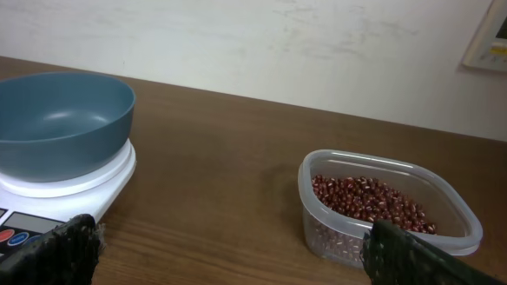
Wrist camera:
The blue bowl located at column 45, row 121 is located 15 in from the end effector's fingertips.
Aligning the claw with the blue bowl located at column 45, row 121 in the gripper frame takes 10 in left and 3 in down.
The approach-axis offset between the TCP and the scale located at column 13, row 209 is 6 in.
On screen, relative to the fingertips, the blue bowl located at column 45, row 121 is higher.
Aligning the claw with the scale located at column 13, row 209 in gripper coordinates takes 9 in left and 4 in down.
